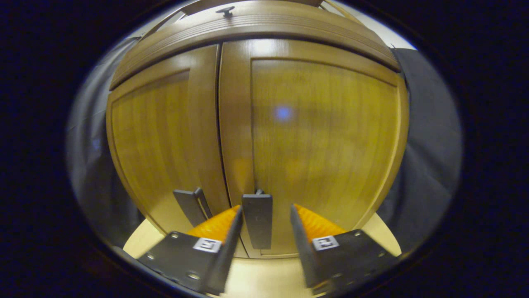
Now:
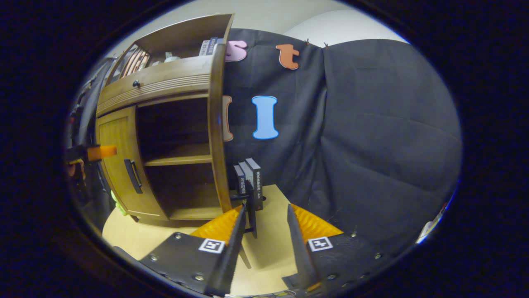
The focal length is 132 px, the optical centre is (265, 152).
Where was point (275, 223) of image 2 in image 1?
hidden
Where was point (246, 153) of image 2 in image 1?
hidden
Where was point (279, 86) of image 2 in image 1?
hidden
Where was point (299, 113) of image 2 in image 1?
hidden
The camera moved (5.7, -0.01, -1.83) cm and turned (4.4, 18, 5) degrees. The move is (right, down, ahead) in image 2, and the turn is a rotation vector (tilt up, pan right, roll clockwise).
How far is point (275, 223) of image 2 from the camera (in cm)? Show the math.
In image 1: hidden, so can't triangulate
Depth by eye ~ 48.0 cm
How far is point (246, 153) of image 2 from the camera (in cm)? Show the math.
In image 1: hidden, so can't triangulate
Depth by eye ~ 77.4 cm
